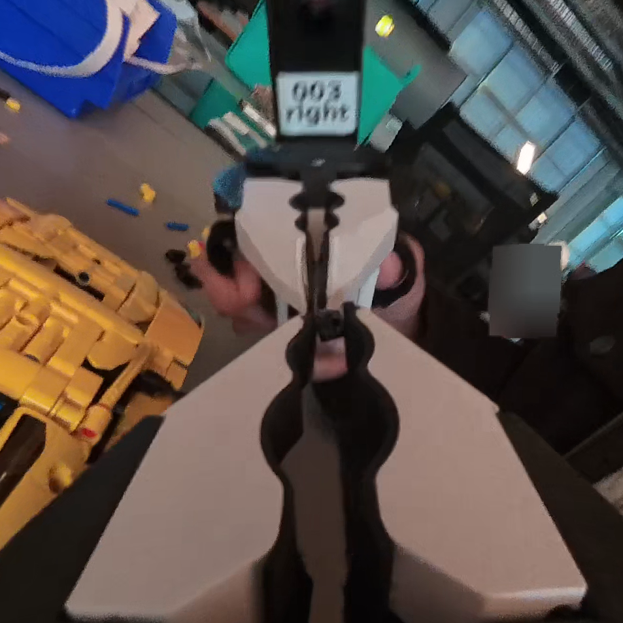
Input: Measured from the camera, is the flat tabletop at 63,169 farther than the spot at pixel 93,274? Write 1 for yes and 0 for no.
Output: 1
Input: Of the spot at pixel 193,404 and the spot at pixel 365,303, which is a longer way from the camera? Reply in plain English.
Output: Of the spot at pixel 193,404 and the spot at pixel 365,303, the camera is farther from the spot at pixel 365,303.
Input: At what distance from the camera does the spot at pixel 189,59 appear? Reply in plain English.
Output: The spot at pixel 189,59 sits 1111 millimeters from the camera.
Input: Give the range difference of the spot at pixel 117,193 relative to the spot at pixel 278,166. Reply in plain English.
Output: Compared with the spot at pixel 278,166, the spot at pixel 117,193 is farther from the lens by 196 millimeters.
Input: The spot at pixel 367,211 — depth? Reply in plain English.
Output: The spot at pixel 367,211 lies at roughly 200 millimeters from the camera.
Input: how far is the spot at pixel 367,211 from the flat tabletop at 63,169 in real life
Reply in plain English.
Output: The Euclidean distance from the flat tabletop at 63,169 to the spot at pixel 367,211 measures 299 millimeters.
